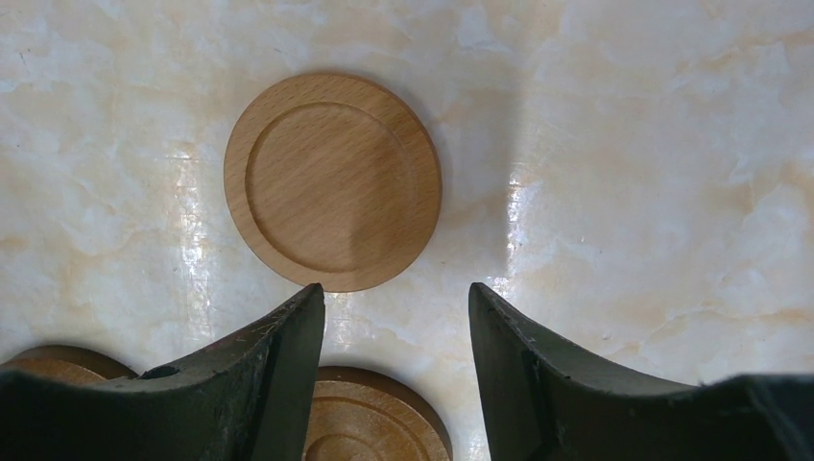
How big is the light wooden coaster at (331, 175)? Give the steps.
Physical size: about 8.9 cm
Opposite edges: (333, 74), (333, 291)
Size in the image = 291 - 74 = 217 px
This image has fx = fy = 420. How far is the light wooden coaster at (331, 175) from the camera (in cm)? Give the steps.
Distance = focal length * physical size / size in the image = 420 * 8.9 / 217 = 17.2 cm
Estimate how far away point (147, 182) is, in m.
0.18
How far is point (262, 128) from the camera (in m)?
0.16
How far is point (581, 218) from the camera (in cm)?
16.9
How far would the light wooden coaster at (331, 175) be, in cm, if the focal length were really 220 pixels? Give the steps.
Distance = focal length * physical size / size in the image = 220 * 8.9 / 217 = 9.0 cm
